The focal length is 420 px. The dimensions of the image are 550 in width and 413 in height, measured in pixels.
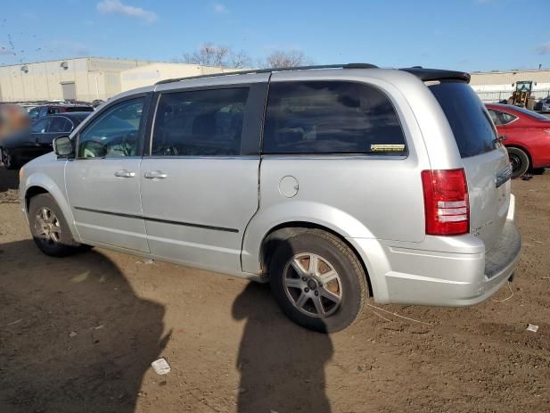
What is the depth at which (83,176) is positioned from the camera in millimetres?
4196

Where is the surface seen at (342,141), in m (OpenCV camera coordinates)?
(0.47, -0.45, 2.91)

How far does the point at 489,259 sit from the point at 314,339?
138 cm

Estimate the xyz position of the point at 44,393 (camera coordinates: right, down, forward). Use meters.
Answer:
(-1.43, 1.16, 2.59)

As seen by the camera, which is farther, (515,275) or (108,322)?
(515,275)

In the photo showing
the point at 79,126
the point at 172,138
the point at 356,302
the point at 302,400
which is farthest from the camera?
the point at 79,126

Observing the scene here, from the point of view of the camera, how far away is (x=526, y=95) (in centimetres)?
3079

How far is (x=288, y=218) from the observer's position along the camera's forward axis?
3.02 meters

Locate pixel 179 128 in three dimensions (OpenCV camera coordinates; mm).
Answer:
(-832, -677, 3668)

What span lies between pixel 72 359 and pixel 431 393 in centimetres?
239

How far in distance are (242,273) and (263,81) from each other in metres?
1.54

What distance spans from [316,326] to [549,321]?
1852 millimetres

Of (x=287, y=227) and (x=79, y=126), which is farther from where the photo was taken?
(x=79, y=126)

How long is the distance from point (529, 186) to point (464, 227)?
23.1 feet

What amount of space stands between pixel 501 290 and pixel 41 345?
392 centimetres

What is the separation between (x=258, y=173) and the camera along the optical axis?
3123 mm

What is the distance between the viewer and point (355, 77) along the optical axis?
9.50 feet

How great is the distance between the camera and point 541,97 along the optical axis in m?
53.9

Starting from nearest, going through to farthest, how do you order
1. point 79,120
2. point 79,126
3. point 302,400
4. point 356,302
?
point 302,400, point 356,302, point 79,126, point 79,120

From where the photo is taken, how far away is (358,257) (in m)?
2.95

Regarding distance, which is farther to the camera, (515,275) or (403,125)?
(515,275)

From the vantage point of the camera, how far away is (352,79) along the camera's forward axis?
290cm

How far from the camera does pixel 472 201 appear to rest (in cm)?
269
